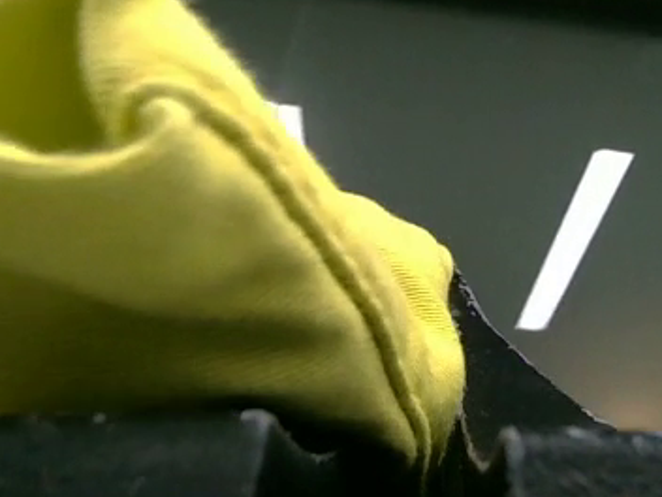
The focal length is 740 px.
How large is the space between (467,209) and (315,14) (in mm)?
371

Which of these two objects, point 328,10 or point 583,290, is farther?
point 328,10

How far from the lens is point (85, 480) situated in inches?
1.39

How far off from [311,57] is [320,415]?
1.001 metres

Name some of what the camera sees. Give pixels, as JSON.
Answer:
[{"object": "mustard-yellow cloth trousers", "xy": [81, 253]}]

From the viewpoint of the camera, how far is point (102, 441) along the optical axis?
3.6 cm

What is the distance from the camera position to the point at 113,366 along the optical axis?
72mm

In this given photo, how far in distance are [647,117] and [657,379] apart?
0.397 m

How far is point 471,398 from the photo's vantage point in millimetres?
84

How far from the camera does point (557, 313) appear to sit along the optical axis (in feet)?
3.034

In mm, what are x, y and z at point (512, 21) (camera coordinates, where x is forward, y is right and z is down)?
(1099, 281, -353)

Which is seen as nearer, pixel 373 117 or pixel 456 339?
pixel 456 339

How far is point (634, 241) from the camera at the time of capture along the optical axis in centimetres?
96.9

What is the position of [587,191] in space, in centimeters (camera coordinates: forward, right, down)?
(99.1, 35.8, -7.9)

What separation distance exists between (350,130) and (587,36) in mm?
429

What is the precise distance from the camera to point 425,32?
42.26 inches

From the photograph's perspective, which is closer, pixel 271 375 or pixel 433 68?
pixel 271 375

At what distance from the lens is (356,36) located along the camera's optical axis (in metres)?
1.058
